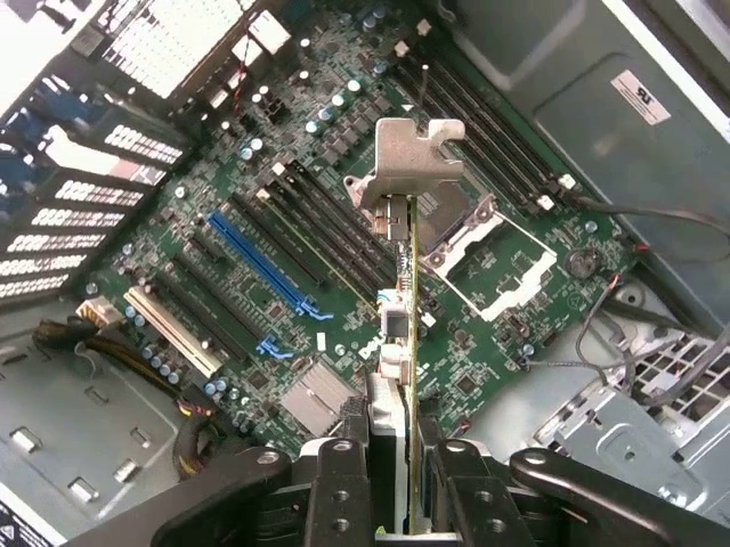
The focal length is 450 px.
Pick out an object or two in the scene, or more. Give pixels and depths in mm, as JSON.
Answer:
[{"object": "board", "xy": [261, 251], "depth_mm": 330}, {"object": "gpu", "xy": [413, 158], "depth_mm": 124}]

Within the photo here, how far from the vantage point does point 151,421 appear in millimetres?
304

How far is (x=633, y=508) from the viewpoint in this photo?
0.267 feet

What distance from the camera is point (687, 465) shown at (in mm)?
263

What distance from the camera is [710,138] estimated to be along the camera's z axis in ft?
0.65

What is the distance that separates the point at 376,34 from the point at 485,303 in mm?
208

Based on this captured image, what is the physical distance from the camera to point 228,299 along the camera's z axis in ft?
1.08

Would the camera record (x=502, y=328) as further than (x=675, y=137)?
Yes

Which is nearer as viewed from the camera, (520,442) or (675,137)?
(675,137)

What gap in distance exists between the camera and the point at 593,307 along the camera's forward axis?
315 millimetres

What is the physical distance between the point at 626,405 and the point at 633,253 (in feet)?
0.41

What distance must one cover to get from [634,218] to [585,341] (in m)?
0.10

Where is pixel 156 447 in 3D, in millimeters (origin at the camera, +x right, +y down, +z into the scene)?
(-135, 110, 290)

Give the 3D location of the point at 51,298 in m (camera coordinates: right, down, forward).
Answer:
(-0.225, 0.014, 0.320)

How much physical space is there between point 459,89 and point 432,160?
0.720 feet

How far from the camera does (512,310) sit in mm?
334

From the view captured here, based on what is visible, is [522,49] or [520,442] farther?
[520,442]

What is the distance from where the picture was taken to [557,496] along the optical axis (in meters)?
0.09
